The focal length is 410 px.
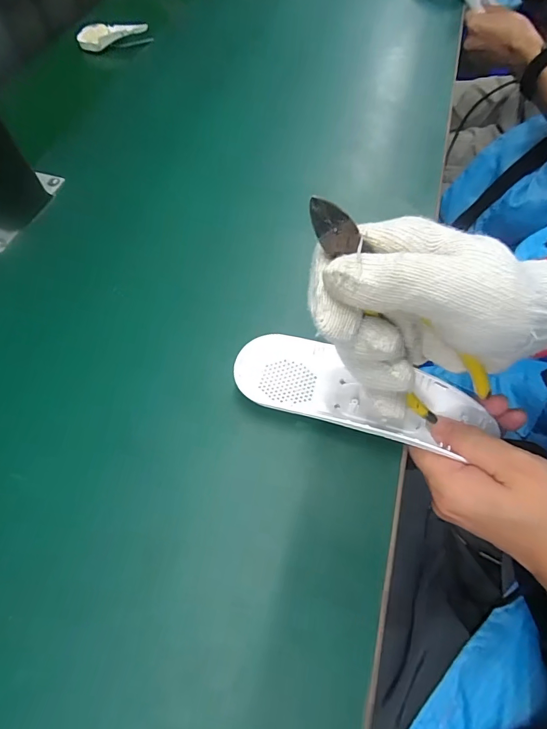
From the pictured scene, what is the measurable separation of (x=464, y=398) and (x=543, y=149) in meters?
0.60

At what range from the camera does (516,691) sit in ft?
1.11

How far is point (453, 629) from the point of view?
37.2 centimetres

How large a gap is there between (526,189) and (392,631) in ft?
2.13

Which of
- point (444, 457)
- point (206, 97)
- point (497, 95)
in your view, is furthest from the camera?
point (497, 95)

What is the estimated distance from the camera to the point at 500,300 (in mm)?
185

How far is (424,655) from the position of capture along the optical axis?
371 millimetres

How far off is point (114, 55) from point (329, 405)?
0.59 meters

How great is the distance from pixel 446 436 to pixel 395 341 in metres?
0.09

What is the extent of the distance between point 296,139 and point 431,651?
78.6 cm

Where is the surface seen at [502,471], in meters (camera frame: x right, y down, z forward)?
(0.130, 0.060, 0.234)

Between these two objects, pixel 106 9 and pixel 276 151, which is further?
pixel 276 151

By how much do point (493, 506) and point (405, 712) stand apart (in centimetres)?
25.8

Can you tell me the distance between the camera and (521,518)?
0.743 ft

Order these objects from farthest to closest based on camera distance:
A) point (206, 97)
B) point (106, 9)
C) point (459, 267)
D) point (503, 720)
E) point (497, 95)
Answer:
point (497, 95), point (206, 97), point (106, 9), point (503, 720), point (459, 267)

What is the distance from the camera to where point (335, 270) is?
191 millimetres

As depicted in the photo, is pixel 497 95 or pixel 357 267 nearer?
pixel 357 267

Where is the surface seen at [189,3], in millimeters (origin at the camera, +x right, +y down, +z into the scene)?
(-131, -569, 622)

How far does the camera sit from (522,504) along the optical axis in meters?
0.23

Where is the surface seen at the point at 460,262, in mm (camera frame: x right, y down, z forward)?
(87, -48, 187)

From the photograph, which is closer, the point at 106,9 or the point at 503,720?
the point at 503,720

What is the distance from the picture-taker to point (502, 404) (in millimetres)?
272

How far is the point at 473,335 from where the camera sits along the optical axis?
19.6cm
